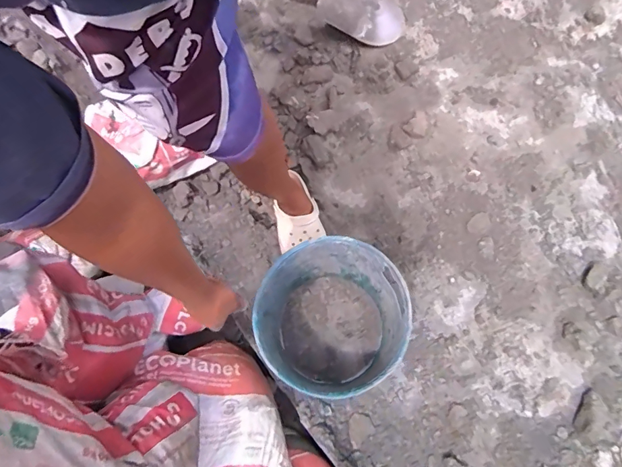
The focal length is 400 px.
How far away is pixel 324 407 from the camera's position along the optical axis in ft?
3.304

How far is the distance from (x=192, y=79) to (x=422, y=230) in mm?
779

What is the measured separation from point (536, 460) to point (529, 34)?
1.223 m

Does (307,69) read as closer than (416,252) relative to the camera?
No

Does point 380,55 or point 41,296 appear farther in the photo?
point 380,55

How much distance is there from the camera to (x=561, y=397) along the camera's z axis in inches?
39.40

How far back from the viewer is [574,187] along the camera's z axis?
1151 mm

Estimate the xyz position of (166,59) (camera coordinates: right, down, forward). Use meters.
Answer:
(-0.172, -0.208, 0.481)

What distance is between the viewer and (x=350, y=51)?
1286 millimetres

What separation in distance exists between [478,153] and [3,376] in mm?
1175

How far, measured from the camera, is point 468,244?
3.599ft

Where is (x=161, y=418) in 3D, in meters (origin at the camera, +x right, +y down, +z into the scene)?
(-0.258, 0.318, 0.694)

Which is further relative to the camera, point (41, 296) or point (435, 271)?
point (435, 271)

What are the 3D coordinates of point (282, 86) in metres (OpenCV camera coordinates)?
(-0.089, -0.455, 1.246)

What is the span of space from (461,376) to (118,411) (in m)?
0.793

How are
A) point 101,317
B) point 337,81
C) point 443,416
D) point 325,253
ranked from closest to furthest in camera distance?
1. point 101,317
2. point 325,253
3. point 443,416
4. point 337,81

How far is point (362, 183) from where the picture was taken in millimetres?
1170

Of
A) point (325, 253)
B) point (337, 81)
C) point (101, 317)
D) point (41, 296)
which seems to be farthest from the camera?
point (337, 81)

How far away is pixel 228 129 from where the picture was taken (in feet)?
1.942

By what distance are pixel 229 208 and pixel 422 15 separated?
88.6 centimetres

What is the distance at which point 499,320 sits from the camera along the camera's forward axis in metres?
1.057

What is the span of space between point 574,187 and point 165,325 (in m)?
1.167

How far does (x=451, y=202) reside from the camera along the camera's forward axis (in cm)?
113.5
